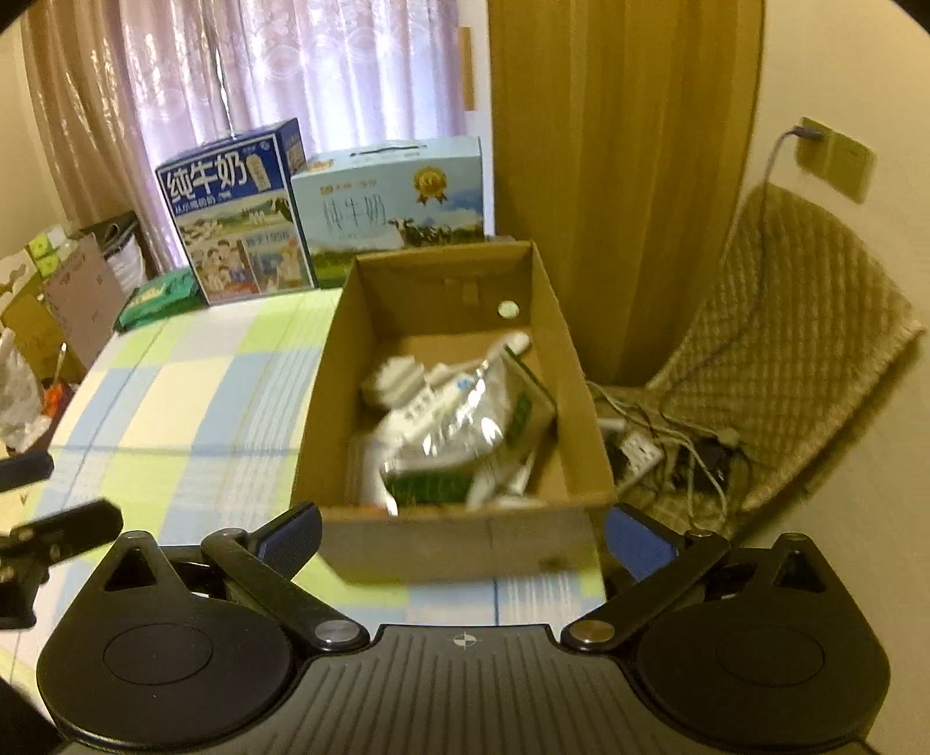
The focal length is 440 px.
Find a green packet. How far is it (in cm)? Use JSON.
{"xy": [482, 441], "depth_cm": 35.3}
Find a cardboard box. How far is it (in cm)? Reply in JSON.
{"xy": [430, 305], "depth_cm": 53.7}
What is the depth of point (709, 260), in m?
0.81
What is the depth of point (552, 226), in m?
0.75
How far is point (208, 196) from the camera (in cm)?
53.1
